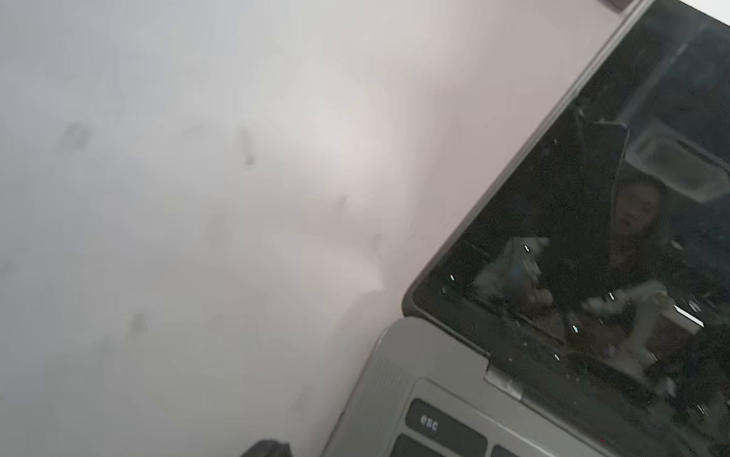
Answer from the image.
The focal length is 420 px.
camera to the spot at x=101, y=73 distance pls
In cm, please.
13.3
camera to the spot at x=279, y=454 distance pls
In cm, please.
9.4
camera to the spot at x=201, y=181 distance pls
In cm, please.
13.3
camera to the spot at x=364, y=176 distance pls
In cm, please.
15.1
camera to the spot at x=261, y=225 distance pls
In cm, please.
13.4
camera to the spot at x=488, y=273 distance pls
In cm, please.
14.9
